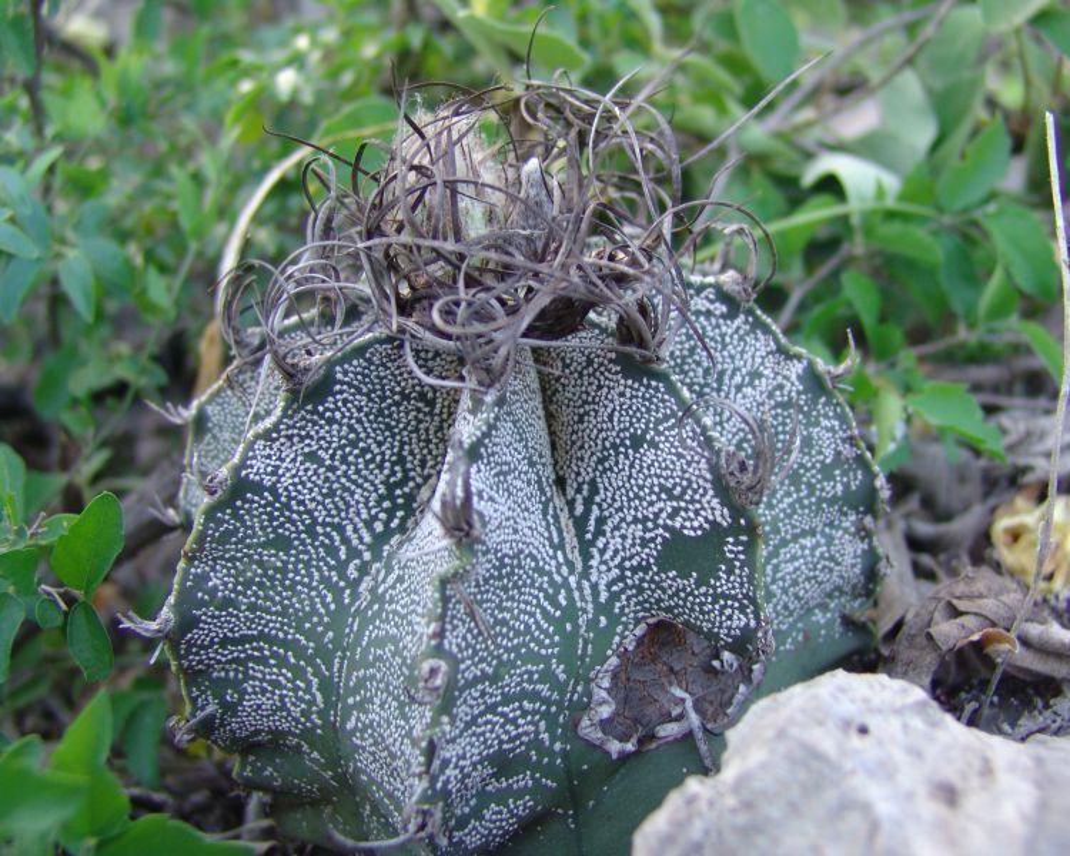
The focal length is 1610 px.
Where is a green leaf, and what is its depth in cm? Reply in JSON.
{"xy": [167, 841], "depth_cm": 27.7}
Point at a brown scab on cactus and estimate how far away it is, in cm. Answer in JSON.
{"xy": [666, 689], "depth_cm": 31.0}
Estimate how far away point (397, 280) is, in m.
0.31
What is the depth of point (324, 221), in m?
0.34
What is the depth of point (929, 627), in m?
0.35
